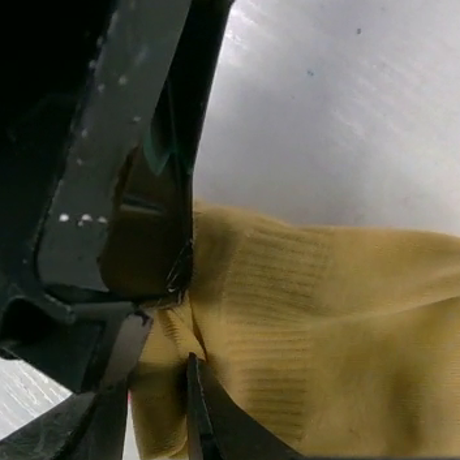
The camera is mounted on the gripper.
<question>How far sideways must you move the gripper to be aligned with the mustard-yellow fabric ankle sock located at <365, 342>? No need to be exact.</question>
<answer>right: 2 in</answer>
